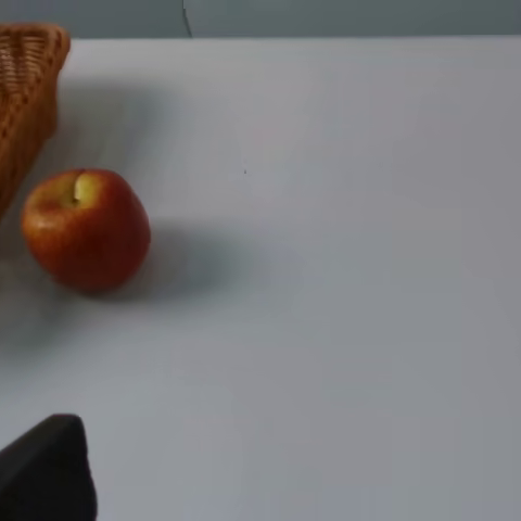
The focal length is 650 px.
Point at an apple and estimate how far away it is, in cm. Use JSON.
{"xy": [85, 221], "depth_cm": 41.9}
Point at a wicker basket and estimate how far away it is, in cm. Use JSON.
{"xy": [20, 59], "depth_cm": 56.9}
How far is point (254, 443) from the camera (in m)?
0.388
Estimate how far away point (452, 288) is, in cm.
45.1
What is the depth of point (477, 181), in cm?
51.4
